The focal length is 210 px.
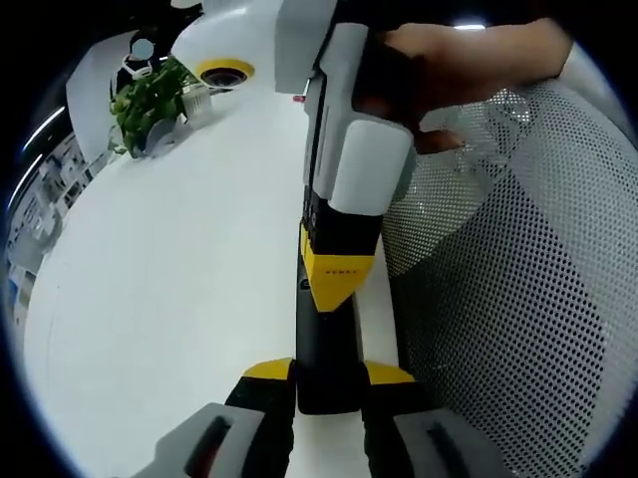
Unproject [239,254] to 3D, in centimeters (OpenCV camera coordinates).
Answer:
(-8.2, -0.1, 17.9)

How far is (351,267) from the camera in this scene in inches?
3.44

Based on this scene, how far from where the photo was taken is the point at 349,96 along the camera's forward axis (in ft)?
0.157

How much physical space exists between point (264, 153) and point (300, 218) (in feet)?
0.557

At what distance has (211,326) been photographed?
0.138 m

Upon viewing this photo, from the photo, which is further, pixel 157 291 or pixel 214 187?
pixel 214 187

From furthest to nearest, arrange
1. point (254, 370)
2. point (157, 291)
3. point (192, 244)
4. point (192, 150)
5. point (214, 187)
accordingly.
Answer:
point (192, 150), point (214, 187), point (192, 244), point (157, 291), point (254, 370)

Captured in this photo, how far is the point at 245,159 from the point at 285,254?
206 millimetres

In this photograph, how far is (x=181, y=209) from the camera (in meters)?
0.221

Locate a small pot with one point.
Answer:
(150, 105)

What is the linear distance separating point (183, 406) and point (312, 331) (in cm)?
12.1

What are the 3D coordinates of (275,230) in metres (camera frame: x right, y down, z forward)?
(-0.052, -0.024, 0.195)

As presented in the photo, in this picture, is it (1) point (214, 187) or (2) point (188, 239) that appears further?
(1) point (214, 187)

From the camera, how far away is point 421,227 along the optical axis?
0.601ft

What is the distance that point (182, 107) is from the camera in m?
0.364

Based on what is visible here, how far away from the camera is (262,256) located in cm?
17.8

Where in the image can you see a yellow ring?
[225,63]

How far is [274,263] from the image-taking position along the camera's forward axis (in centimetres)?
17.3

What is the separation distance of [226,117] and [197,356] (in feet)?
2.115
